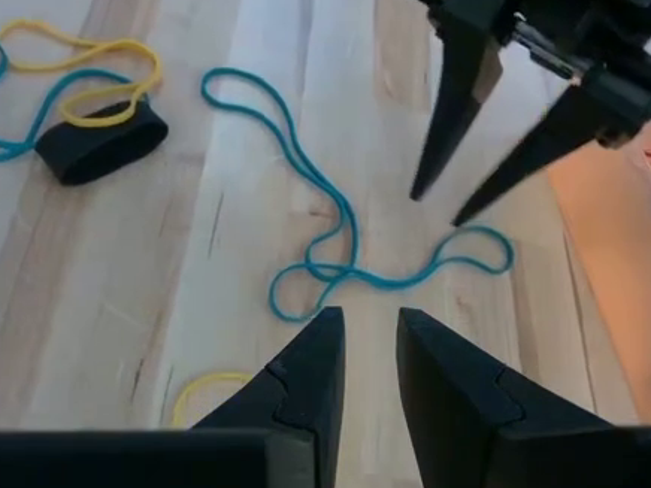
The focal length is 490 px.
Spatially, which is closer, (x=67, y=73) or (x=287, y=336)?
(x=287, y=336)

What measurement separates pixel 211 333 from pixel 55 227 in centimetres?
8.2

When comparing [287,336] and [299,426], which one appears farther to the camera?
[287,336]

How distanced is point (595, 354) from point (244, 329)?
0.198 m

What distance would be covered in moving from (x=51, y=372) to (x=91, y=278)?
4.1 cm

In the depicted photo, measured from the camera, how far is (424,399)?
8.6cm

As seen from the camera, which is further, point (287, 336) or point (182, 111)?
point (182, 111)

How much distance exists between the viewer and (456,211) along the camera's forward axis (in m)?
0.286

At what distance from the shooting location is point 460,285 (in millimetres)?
264

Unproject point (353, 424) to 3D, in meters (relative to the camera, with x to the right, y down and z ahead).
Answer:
(0.012, 0.080, 0.214)

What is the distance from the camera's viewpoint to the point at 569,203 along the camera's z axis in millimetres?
308

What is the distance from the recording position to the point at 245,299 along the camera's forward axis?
8.84 inches

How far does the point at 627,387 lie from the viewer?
0.268m

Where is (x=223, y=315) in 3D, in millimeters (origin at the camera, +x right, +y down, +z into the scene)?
(-46, 32, 218)

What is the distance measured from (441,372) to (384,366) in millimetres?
158

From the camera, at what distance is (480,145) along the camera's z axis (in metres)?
0.317

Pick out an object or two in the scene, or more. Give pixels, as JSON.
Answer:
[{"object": "long blue band", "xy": [336, 208]}]

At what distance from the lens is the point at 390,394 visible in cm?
22.5
